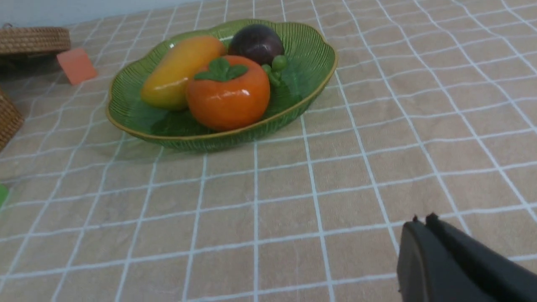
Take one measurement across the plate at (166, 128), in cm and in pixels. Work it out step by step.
Actual size ≈ 24.2 cm
Edges: (106, 115), (337, 57)
Apparent size = √((337 − 106)² + (115 − 57)²) = 238 px
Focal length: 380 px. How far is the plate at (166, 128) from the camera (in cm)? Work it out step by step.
Depth = focal length × actual size ÷ apparent size = 380 × 24.2 ÷ 238 = 38.6 cm
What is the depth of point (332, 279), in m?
0.250
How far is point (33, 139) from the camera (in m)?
0.448
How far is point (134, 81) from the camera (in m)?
0.456
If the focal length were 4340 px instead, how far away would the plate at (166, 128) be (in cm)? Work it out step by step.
Depth = focal length × actual size ÷ apparent size = 4340 × 24.2 ÷ 238 = 441.3 cm
